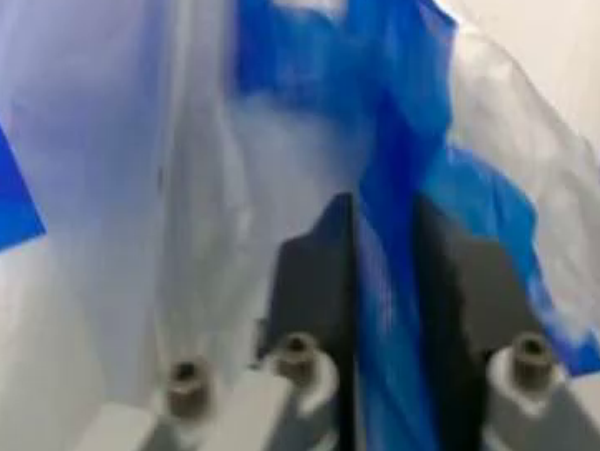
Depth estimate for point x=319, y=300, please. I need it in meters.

0.104 m.

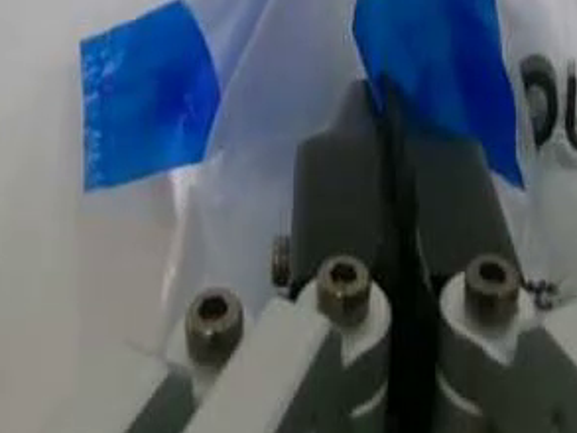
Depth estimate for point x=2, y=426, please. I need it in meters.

0.314 m.

